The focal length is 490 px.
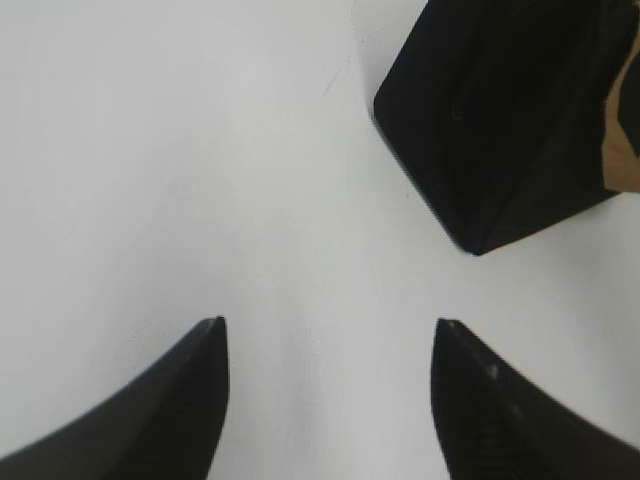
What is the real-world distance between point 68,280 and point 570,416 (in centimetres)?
34.1

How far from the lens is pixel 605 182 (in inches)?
13.47

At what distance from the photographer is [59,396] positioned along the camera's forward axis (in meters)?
0.31

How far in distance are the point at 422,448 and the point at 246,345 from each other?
0.13 m

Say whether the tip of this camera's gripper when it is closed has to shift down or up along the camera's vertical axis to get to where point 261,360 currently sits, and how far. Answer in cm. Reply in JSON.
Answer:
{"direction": "down", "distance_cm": 6.0}

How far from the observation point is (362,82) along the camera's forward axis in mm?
430

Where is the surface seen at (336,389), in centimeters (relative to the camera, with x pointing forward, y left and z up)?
(32.6, -1.1, -11.0)

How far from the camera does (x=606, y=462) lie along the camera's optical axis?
65 millimetres

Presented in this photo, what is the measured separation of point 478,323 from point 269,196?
0.18 metres

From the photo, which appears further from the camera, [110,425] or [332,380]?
[332,380]

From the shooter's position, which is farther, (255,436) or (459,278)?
(459,278)

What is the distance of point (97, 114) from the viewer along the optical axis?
40.0cm

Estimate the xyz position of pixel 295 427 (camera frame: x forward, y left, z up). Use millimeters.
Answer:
(315, 16, -130)

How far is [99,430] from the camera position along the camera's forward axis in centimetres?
7.2

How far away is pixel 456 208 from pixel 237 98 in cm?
20.2

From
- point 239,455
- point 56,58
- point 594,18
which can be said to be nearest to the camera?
point 594,18

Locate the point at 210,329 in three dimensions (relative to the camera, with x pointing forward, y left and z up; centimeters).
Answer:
(10.8, 2.4, -2.3)

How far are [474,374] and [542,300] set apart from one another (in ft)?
0.98

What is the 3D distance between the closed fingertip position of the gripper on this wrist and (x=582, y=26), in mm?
205

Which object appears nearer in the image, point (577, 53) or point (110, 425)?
point (110, 425)

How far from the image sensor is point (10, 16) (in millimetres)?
436

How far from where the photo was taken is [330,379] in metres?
0.33

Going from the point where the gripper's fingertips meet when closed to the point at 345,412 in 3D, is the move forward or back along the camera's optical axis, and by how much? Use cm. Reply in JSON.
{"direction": "forward", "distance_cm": 20.0}

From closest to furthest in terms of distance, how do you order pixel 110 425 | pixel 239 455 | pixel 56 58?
1. pixel 110 425
2. pixel 239 455
3. pixel 56 58

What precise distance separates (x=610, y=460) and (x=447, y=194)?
0.30 metres

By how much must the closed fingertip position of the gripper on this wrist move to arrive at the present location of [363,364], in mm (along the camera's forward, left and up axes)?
(213, -27, -64)

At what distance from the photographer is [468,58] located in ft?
1.00
